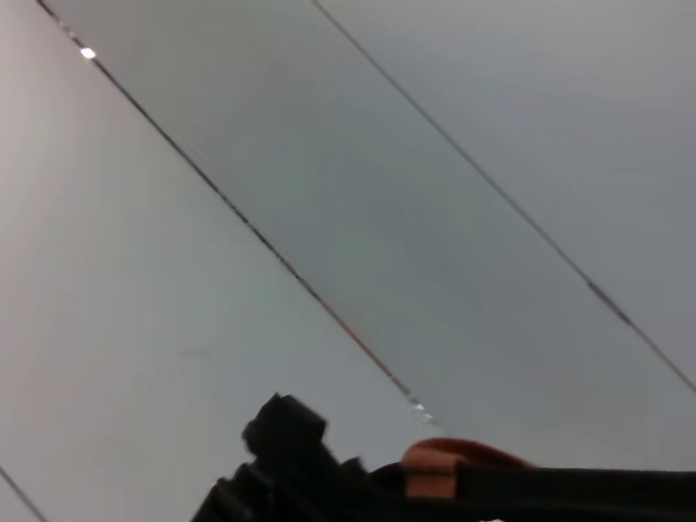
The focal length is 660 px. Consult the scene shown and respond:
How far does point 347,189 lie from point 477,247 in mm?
155

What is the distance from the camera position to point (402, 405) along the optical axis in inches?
33.32

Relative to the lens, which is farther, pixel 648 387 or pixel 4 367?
pixel 4 367

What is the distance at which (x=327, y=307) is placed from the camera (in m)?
0.851

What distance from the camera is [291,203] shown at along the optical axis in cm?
75.0

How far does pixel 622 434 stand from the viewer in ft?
1.929

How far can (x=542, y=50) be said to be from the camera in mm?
412

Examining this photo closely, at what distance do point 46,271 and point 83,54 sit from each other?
0.957ft

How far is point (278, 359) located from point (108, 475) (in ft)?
0.752

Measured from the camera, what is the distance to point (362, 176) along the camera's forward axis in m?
0.627

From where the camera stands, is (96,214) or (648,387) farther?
(96,214)

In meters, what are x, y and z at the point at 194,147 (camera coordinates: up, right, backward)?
(0.147, -0.204, -0.836)

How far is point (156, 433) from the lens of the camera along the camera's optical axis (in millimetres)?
762

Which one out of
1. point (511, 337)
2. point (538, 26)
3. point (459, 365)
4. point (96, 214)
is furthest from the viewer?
point (96, 214)

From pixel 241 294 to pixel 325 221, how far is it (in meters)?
0.181

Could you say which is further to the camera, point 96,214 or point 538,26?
point 96,214

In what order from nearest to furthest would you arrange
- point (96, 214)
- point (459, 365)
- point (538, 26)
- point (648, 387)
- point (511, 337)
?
1. point (538, 26)
2. point (648, 387)
3. point (511, 337)
4. point (459, 365)
5. point (96, 214)

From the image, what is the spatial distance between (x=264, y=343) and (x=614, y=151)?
0.521 metres

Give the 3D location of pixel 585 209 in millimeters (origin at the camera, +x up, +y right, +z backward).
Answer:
(38, 161, -464)

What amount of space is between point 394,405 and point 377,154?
37.9cm

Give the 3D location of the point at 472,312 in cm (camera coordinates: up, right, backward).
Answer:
(-4.8, 11.3, -63.2)

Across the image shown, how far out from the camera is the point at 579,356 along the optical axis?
563 mm

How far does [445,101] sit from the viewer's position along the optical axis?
49.7cm
